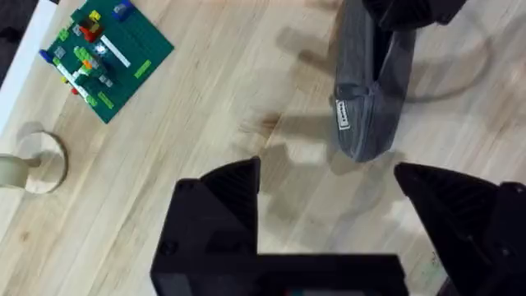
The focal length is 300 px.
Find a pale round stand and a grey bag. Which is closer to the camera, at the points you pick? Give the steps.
Pale round stand: at (34, 171), depth ≈ 49.1 cm
Grey bag: at (375, 54), depth ≈ 30.4 cm
Depths: 30.4 < 49.1
Closer: grey bag
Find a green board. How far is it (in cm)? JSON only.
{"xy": [137, 43], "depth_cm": 45.6}
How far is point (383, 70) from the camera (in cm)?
30.5
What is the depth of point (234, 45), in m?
0.431
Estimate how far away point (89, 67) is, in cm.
42.5
